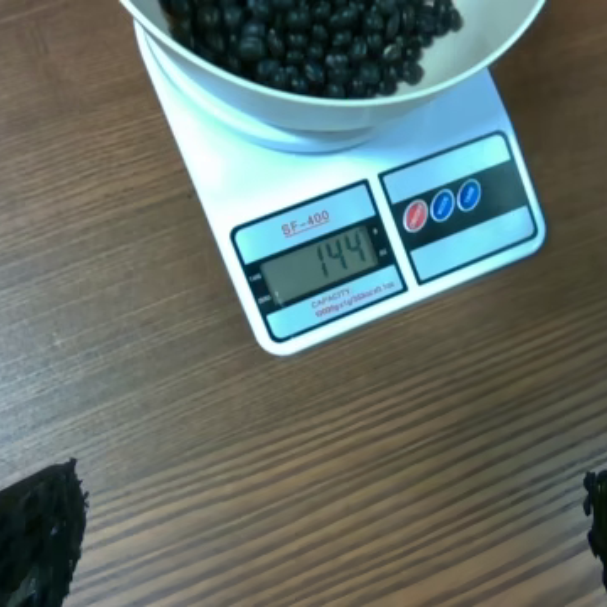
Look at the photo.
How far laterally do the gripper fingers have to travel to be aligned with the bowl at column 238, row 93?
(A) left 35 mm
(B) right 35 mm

A

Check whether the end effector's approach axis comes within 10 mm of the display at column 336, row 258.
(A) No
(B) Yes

A

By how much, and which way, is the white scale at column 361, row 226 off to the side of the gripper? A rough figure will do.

Right 5 mm

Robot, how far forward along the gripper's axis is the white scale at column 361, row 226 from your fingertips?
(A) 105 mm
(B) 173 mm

B

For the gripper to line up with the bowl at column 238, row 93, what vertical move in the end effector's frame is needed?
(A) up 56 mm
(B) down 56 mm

A

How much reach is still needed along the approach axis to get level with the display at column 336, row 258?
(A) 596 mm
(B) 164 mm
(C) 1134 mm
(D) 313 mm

B

